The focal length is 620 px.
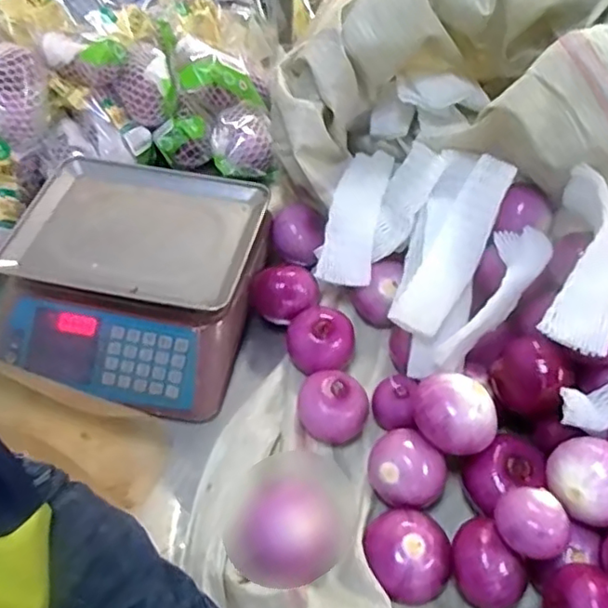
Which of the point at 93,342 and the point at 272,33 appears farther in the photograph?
the point at 272,33

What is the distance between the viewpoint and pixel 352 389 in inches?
29.75

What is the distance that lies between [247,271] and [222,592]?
1.332 ft

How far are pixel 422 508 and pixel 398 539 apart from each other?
0.185ft

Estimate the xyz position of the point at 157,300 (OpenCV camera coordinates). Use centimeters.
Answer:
(-19.2, -0.4, 81.3)

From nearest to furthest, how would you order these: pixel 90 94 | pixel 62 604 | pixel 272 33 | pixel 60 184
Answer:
pixel 62 604
pixel 60 184
pixel 90 94
pixel 272 33

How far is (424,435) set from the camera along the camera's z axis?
700 mm

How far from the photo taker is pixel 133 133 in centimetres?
108.1

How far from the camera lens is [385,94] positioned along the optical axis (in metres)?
0.951

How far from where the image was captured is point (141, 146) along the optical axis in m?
1.091

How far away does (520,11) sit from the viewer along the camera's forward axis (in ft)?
2.672

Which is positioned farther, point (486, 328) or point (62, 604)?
point (486, 328)

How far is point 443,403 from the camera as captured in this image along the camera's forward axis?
67.9 centimetres

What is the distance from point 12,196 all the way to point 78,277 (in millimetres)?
239

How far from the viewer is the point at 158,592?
1.304ft

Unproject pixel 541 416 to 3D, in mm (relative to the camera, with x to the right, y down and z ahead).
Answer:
(272, 128, 715)

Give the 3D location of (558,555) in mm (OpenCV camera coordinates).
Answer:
(252, 249, 620)

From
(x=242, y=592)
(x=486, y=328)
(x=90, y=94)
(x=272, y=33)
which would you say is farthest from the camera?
(x=272, y=33)

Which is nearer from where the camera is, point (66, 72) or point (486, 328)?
point (486, 328)

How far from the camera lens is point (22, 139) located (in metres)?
0.998

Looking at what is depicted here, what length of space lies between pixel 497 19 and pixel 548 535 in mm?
714

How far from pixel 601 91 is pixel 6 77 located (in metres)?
0.873

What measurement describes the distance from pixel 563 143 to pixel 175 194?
0.536 metres
